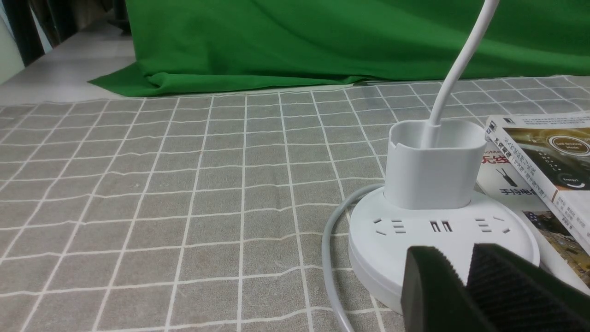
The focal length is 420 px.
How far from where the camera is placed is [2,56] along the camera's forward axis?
874 millimetres

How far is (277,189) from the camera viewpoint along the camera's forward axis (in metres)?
0.403

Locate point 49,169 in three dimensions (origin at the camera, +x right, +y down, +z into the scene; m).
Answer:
(-0.262, -0.001, 0.444)

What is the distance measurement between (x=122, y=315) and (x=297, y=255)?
131 millimetres

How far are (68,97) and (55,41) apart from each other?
0.512 m

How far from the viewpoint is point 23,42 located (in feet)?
3.009

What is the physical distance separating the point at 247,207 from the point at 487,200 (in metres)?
0.203

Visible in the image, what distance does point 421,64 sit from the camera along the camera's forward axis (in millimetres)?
616

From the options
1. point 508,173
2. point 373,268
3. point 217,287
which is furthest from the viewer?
point 508,173

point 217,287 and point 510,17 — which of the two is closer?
point 217,287

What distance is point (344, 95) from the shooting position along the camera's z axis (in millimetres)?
584

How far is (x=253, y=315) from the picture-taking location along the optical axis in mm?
282

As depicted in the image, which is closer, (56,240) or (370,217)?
(370,217)

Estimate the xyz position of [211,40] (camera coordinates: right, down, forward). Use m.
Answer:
(-0.124, -0.189, 0.604)

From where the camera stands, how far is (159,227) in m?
0.361

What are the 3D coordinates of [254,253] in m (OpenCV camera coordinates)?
(-0.034, 0.066, 0.332)

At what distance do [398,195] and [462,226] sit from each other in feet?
0.168

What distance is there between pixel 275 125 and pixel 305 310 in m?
0.280

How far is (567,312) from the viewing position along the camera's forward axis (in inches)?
3.36

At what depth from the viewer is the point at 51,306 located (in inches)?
11.59

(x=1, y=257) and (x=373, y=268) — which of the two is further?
(x=1, y=257)

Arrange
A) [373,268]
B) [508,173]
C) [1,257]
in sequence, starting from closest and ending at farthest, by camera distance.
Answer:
1. [373,268]
2. [1,257]
3. [508,173]

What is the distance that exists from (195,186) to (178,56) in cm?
28.5
